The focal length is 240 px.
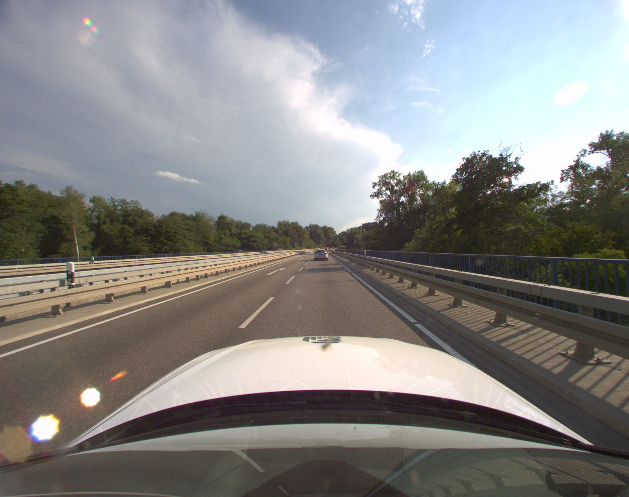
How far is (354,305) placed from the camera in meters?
6.23

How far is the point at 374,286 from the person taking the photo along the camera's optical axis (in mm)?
9091

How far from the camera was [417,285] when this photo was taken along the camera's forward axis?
27.0 ft

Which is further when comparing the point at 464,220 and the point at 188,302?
the point at 464,220

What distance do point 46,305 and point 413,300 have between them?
8435 millimetres

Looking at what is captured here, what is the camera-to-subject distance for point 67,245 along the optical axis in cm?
5869

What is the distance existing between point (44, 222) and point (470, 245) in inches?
3536

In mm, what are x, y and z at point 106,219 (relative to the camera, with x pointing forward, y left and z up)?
(73555, 66470, 8453)

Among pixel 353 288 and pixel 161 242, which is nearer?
pixel 353 288

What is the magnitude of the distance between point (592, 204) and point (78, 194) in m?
96.7

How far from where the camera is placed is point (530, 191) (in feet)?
77.0

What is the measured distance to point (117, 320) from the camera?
5.15 metres

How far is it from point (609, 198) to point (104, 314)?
55616 millimetres

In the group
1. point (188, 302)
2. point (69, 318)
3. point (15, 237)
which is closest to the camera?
point (69, 318)

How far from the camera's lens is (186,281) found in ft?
34.4

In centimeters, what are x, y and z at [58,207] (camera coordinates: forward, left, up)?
(5952, 6591, 980)

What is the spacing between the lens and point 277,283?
34.5ft

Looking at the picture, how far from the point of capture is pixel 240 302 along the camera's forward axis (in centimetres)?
686

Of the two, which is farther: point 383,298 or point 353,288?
point 353,288

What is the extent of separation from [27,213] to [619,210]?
320ft

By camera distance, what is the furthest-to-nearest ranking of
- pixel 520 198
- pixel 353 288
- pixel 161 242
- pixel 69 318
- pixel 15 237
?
pixel 161 242 > pixel 15 237 > pixel 520 198 > pixel 353 288 > pixel 69 318

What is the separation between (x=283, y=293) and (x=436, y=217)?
1135 inches

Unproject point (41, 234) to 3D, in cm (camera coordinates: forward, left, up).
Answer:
(5931, 6982, 308)
